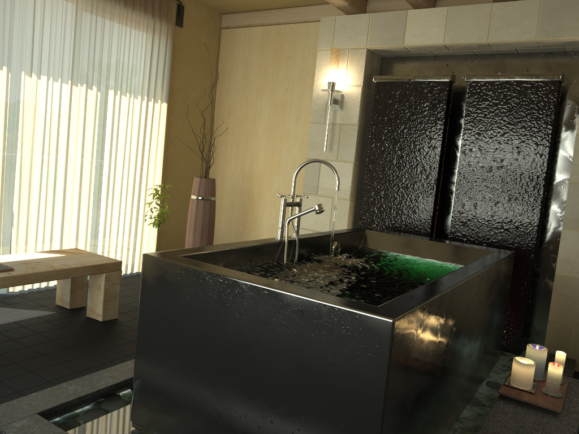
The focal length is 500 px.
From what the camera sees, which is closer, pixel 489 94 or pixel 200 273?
pixel 200 273

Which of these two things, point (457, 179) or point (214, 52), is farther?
point (214, 52)

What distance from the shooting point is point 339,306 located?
154 cm

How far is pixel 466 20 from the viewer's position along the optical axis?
3.62 meters

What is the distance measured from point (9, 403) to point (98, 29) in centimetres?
303

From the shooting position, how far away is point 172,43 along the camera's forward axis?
15.6 feet

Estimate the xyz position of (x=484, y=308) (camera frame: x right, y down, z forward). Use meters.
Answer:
(1.01, 0.52, 2.60)

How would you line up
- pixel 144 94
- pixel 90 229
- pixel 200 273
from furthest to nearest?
pixel 144 94 → pixel 90 229 → pixel 200 273

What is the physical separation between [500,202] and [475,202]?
17 cm

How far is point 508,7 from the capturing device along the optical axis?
3.46 metres

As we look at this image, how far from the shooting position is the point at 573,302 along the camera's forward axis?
3.29 m

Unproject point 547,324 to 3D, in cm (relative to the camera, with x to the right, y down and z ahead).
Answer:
(188, 83, 365)

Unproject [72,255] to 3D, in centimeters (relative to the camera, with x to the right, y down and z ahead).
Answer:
(-148, 31, 343)

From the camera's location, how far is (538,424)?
6.79 ft

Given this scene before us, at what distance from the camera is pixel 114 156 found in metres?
4.33

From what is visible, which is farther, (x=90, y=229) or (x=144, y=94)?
(x=144, y=94)

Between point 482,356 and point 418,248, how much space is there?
85 cm

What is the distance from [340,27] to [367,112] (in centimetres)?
74

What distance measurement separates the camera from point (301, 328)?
5.28ft

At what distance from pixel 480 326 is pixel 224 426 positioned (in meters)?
1.45

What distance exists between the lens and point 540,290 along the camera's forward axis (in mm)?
3664

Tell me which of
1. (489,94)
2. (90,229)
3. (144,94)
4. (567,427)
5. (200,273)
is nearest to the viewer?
(200,273)

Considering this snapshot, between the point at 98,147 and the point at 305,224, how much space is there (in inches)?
73.3
